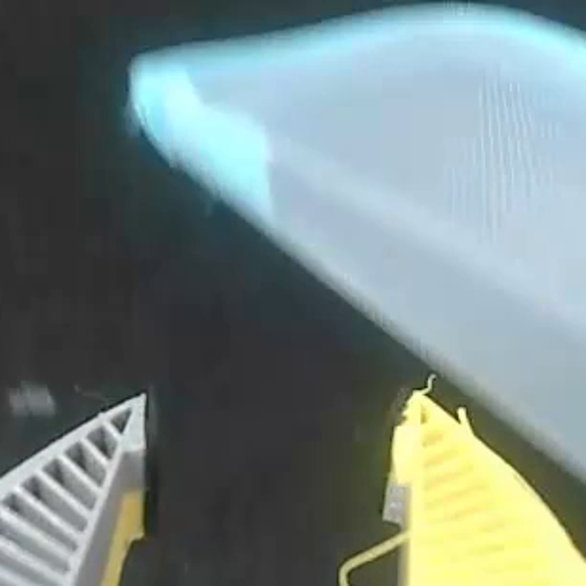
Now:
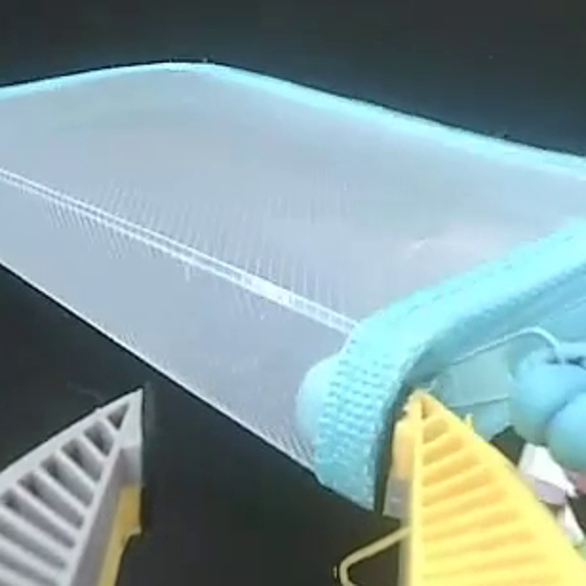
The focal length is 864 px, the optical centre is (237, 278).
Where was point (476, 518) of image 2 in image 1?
on the gripper
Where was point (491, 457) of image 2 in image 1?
on the gripper
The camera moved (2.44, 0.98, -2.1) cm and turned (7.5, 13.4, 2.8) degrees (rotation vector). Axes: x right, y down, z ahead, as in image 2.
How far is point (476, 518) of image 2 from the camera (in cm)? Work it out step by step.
Match in image 1: it moves with the camera, so can't triangulate
Depth by eye ≈ 9.7 cm
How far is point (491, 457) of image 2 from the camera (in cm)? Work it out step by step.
Match in image 1: it moves with the camera, so can't triangulate
Depth by eye ≈ 10.9 cm
